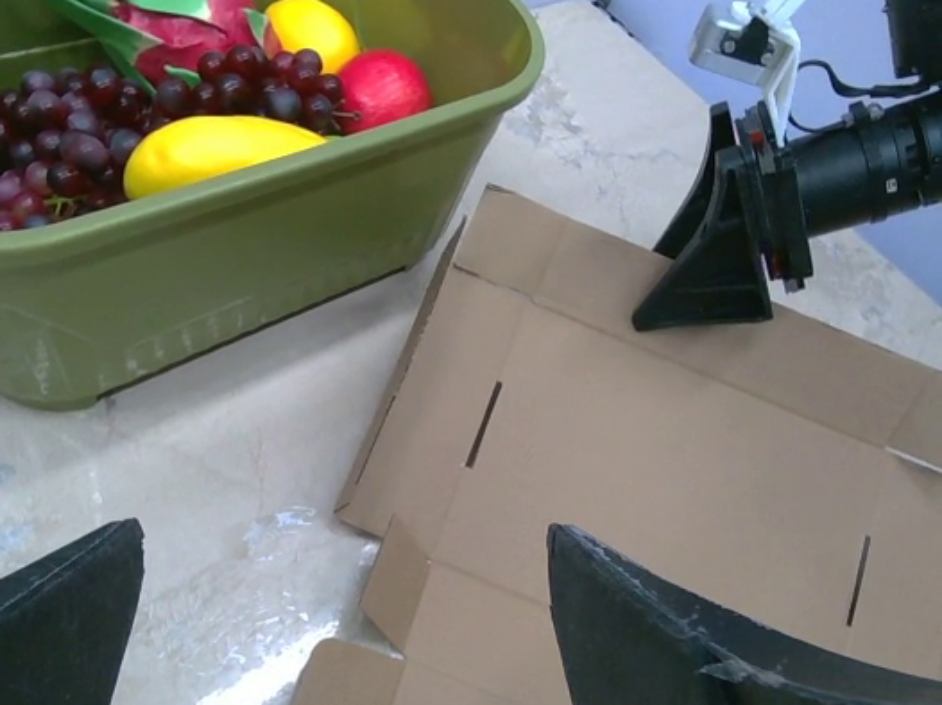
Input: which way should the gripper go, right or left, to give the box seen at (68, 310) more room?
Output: right
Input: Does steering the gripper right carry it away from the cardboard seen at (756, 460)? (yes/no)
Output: no
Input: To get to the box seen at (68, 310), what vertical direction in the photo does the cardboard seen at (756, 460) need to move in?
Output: up
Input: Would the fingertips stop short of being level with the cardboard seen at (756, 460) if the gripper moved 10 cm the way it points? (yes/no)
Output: yes
